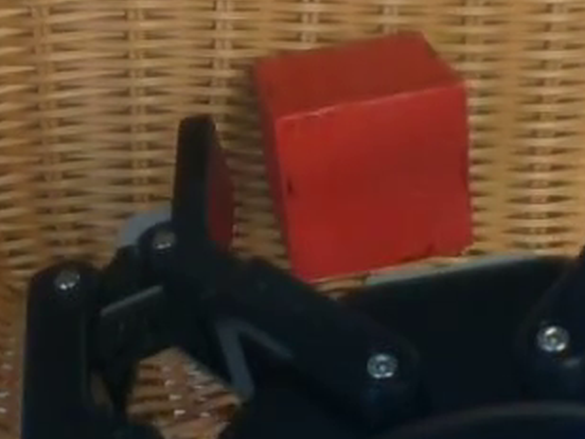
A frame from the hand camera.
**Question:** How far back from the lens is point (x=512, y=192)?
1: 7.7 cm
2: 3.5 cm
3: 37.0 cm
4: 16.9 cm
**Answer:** 3

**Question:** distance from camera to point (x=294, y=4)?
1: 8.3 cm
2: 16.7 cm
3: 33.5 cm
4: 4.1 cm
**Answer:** 3

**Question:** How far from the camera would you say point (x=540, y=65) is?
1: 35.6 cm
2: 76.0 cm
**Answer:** 1

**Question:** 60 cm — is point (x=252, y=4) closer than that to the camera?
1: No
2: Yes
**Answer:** 2

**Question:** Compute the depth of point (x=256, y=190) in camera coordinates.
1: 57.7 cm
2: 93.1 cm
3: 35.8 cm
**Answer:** 3

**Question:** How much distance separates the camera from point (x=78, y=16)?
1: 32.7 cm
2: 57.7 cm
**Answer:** 1

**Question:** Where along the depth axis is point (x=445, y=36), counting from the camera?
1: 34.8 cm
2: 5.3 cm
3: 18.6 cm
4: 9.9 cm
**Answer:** 1

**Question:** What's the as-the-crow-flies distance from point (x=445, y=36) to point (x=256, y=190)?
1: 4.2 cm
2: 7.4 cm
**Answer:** 2

